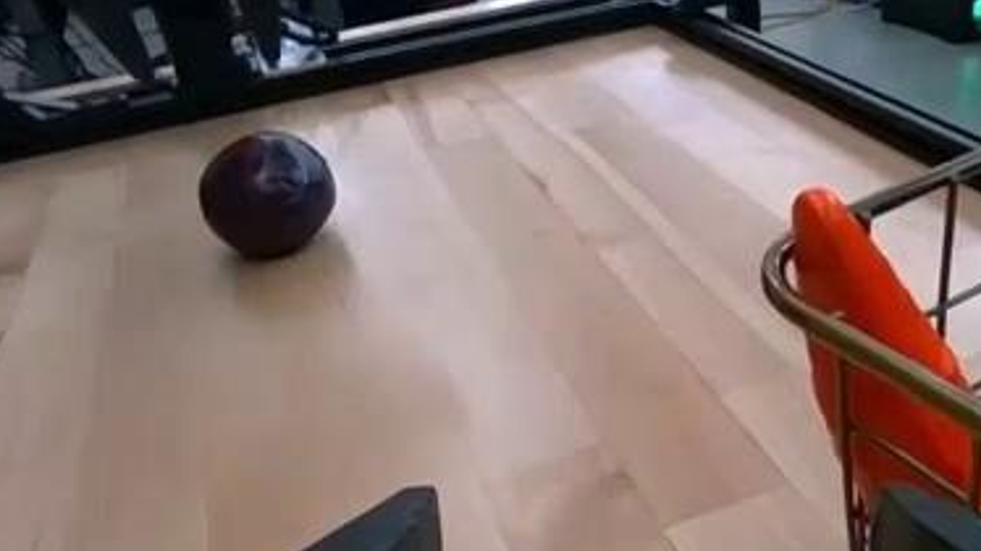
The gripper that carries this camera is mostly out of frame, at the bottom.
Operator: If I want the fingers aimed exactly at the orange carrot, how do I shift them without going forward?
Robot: 1.6 in to the right / 0.7 in up.
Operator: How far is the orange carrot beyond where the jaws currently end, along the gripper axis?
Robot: 2.1 in.
